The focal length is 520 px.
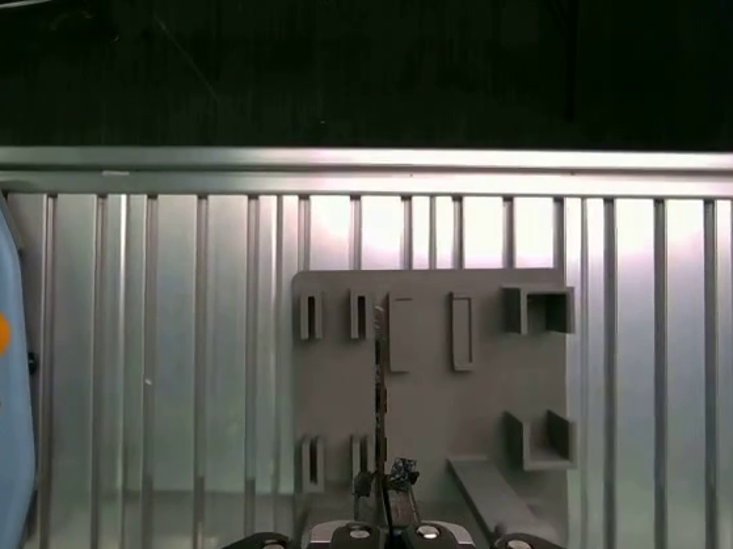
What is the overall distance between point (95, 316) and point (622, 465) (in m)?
0.422

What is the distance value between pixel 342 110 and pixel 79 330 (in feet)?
2.918

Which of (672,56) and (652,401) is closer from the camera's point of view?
(652,401)

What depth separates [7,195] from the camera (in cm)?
38.9

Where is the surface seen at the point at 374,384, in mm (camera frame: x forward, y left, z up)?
(384, -6, -81)

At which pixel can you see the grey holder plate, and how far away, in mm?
(429, 350), 392 mm

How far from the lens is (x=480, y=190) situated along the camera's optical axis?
403 millimetres

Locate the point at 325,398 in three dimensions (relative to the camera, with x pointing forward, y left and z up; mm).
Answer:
(389, 31, -94)

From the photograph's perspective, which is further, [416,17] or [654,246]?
[416,17]

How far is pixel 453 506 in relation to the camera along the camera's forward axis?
15.43 inches

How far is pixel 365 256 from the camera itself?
15.70 inches

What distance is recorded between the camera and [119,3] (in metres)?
1.151

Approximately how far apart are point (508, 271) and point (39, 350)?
0.362 m

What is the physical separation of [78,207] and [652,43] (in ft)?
4.245

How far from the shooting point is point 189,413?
392 millimetres

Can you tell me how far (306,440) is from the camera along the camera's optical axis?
14.64 inches

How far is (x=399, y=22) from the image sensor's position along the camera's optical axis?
1172mm

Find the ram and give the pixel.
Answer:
(379, 388)
